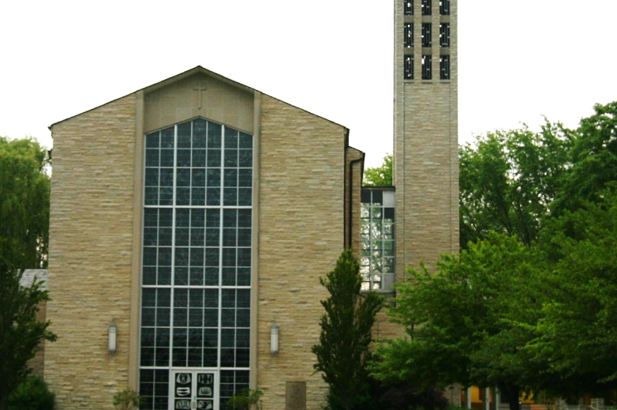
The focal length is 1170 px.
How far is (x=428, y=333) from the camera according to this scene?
38.7 metres

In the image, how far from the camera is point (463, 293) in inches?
1532

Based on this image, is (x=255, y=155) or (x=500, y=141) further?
(x=500, y=141)

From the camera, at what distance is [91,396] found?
152 ft

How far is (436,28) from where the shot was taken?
52.3 metres

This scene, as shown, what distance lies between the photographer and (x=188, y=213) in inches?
1893

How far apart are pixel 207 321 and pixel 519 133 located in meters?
32.1

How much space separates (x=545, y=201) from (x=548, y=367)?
137ft

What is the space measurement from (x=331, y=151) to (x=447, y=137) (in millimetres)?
5918

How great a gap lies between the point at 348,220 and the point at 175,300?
786 centimetres

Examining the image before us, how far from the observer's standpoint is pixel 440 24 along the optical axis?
172 ft

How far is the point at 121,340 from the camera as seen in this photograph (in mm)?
46819

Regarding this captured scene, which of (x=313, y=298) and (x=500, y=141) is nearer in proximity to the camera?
(x=313, y=298)

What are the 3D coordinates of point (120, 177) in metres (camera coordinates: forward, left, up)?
(48.01, 7.78, 1.14)

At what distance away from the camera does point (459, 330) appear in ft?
127

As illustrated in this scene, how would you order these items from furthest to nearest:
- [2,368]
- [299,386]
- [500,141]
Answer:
[500,141] > [299,386] > [2,368]

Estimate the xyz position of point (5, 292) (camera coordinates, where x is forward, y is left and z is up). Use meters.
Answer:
(39.51, 10.31, -2.98)

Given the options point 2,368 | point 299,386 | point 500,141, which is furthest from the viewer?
point 500,141

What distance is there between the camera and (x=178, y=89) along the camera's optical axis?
48.7 metres

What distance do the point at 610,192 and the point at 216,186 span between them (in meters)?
21.5

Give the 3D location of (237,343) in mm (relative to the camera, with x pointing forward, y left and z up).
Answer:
(47227, 2847, -5546)

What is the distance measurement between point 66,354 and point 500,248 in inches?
706
